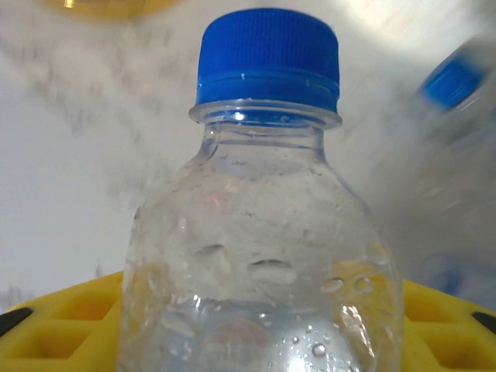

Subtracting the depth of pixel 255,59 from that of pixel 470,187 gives 6 inches.
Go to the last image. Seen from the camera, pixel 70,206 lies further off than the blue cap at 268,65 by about 5 inches.
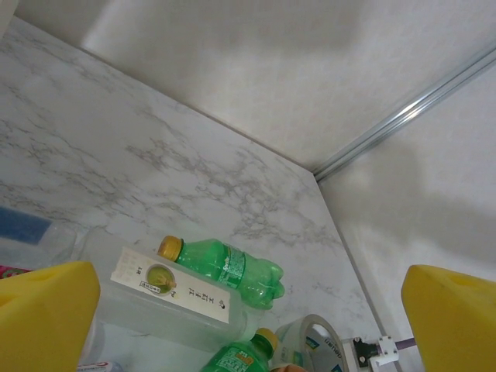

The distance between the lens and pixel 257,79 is 23 inches.
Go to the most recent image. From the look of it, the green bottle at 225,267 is 13 inches from the camera.
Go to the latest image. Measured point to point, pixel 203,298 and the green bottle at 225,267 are 2 inches apart.
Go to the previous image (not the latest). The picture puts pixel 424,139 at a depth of 8 inches.
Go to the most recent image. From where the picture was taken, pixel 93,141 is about 15 inches away.
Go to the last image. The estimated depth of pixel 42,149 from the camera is 13 inches.
